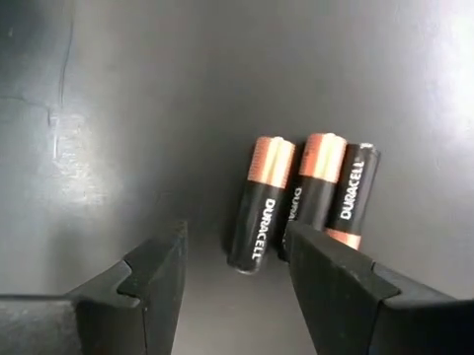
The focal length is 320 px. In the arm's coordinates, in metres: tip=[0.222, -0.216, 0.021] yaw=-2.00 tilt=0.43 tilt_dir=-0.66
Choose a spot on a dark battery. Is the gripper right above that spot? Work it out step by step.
Dark battery: pixel (259, 211)
Where the gripper would land: (230, 233)
Gap right in the image ~ 0.011 m
Gap up in the image ~ 0.008 m
Image right, in the arm's axes = (cos(yaw), sin(yaw)) = (cos(-2.00), sin(-2.00)) = (-0.416, -0.909)
Image up, in the arm's axes = (-sin(yaw), cos(yaw)) = (0.909, -0.416)
Move = gap right * image right + gap up * image up = 0.011 * (-0.416, -0.909) + 0.008 * (0.909, -0.416) = (0.003, -0.013) m
Goal = tip + move = (0.222, -0.216) + (0.003, -0.013) = (0.225, -0.229) m
Length of the move = sqrt(0.003**2 + (-0.013)**2) = 0.013 m
Lined up (within 0.02 m)? 0.013 < 0.02, so yes
